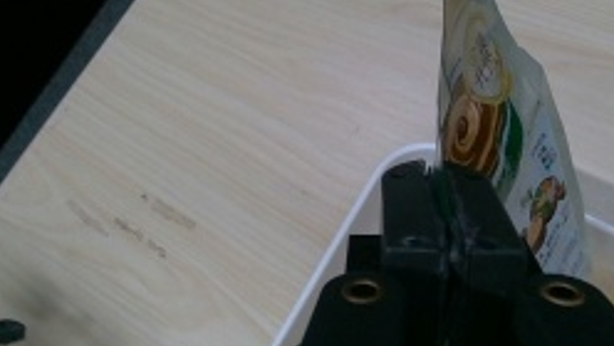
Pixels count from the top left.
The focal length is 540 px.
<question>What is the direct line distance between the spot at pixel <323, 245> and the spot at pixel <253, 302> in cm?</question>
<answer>approx 5.5 cm</answer>
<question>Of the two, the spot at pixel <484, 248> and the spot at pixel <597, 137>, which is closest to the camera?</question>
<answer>the spot at pixel <484, 248></answer>
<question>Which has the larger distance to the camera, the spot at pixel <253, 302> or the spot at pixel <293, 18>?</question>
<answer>the spot at pixel <293, 18></answer>
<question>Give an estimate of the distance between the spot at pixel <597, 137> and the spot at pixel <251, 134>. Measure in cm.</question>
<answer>22.2 cm</answer>
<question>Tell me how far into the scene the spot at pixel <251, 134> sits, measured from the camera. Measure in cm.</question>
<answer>Its depth is about 37.5 cm.</answer>
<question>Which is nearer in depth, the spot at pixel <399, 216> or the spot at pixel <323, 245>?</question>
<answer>Pretty sure it's the spot at pixel <399, 216>.</answer>
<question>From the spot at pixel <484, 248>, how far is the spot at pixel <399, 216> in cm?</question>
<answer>~1.7 cm</answer>
